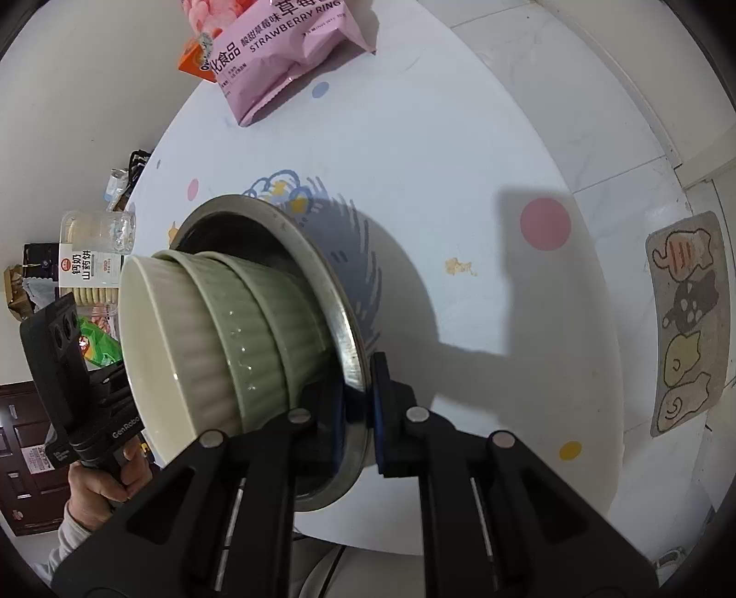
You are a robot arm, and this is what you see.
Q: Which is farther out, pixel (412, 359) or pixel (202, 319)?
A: Pixel (412, 359)
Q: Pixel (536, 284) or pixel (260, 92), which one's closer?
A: Pixel (536, 284)
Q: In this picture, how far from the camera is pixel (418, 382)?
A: 14.2 centimetres
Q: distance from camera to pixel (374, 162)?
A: 14.7 centimetres
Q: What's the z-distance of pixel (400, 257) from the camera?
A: 14.4 centimetres
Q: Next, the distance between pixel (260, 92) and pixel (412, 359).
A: 21.2 centimetres
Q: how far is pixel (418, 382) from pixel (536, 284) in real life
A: 7.8 centimetres
